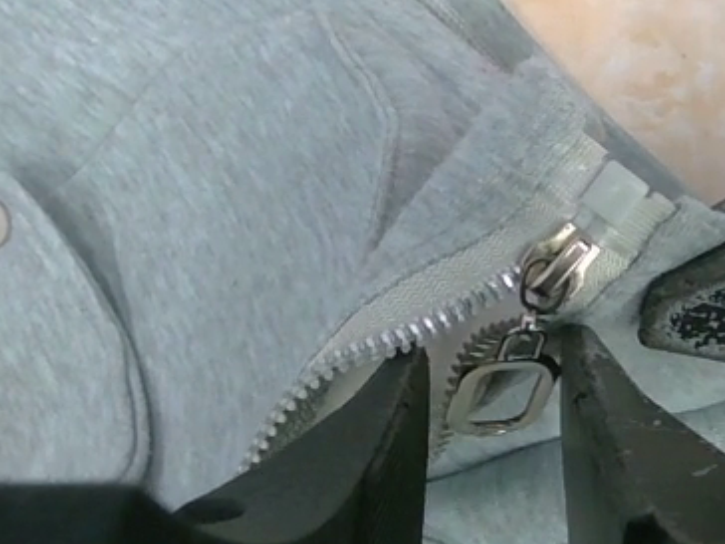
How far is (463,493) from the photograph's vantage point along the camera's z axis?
0.667 feet

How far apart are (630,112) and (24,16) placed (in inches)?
8.48

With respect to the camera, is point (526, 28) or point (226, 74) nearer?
point (226, 74)

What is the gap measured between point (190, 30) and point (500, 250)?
20.3cm

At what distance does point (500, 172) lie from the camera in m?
0.135

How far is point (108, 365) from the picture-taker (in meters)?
0.274

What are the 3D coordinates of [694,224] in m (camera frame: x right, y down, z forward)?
(0.053, -0.008, 0.131)

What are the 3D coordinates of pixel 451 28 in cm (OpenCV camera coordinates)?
(3.1, -8.4, 29.3)

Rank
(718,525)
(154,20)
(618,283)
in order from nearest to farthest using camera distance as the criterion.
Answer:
(718,525) → (618,283) → (154,20)

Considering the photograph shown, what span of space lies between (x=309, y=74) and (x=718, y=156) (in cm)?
15.8

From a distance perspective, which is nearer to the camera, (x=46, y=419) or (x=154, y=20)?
(x=46, y=419)

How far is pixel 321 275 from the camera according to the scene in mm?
275

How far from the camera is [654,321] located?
0.446 feet

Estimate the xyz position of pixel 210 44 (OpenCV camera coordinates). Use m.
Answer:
(-0.050, -0.076, 0.296)

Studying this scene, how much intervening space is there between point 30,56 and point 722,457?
0.902 feet

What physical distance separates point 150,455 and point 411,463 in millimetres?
183

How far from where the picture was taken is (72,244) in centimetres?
29.2

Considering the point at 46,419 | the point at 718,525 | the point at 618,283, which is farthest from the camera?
the point at 46,419

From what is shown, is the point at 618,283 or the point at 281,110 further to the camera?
the point at 281,110

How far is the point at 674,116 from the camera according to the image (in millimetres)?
318

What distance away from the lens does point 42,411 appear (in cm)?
27.1

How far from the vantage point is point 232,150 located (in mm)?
287

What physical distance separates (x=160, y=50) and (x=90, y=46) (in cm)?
2.3
